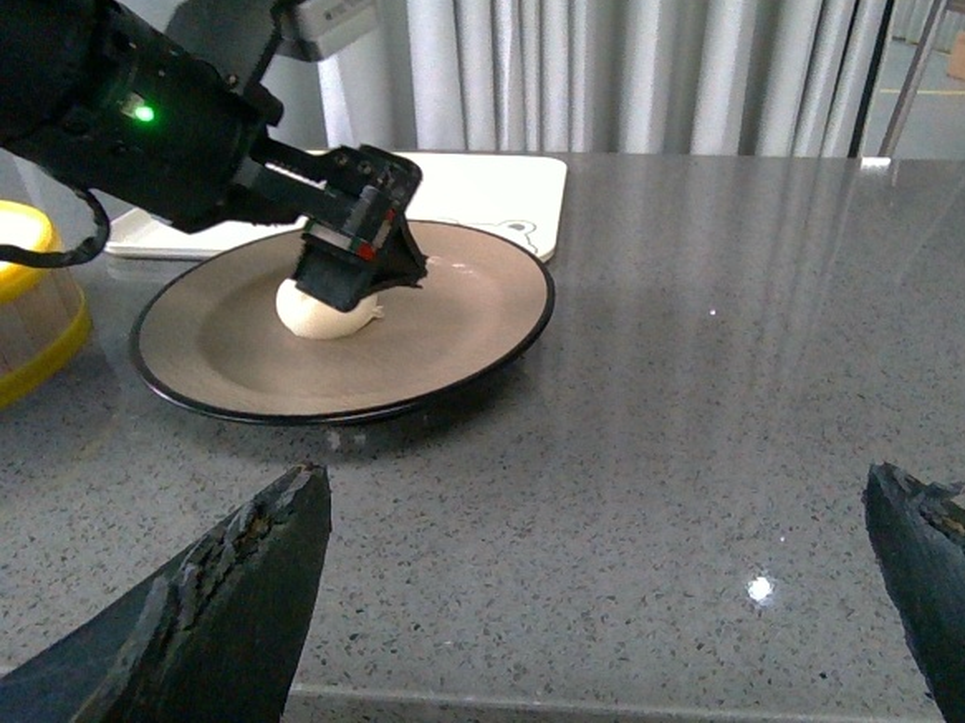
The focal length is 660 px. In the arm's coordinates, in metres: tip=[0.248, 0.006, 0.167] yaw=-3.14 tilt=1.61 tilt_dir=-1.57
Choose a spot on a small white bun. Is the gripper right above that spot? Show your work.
Small white bun: pixel (307, 316)
Going straight down, the gripper lands: below the picture
Offset right in the picture ≈ -0.137 m
Offset up in the picture ≈ 0.247 m
Picture right, in the arm's axes = (cos(yaw), sin(yaw)) = (cos(-3.14), sin(-3.14)) = (-1.000, -0.002)
Picture up, in the arm's axes = (-sin(yaw), cos(yaw)) = (0.002, -1.000)
Move = offset right · picture right + offset up · picture up = -0.137 · (-1.000, -0.002) + 0.247 · (0.002, -1.000) = (0.137, -0.247) m
Goal = tip + move = (0.248, 0.006) + (0.137, -0.247) = (0.385, -0.241) m
Length of the move = √(0.137² + (-0.247)²) = 0.282 m
Lined up (within 0.02 m)? 0.282 ≥ 0.02, so no
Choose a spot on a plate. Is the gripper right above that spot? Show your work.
Plate: pixel (216, 351)
Going straight down, the gripper lands: below the picture
Offset right in the picture ≈ -0.179 m
Offset up in the picture ≈ 0.223 m
Picture right, in the arm's axes = (cos(yaw), sin(yaw)) = (cos(-3.14), sin(-3.14)) = (-1.000, -0.002)
Picture up, in the arm's axes = (-sin(yaw), cos(yaw)) = (0.002, -1.000)
Move = offset right · picture right + offset up · picture up = -0.179 · (-1.000, -0.002) + 0.223 · (0.002, -1.000) = (0.179, -0.223) m
Goal = tip + move = (0.248, 0.006) + (0.179, -0.223) = (0.427, -0.217) m
Length of the move = √(0.179² + (-0.223)²) = 0.286 m
Lined up (within 0.02 m)? 0.286 ≥ 0.02, so no
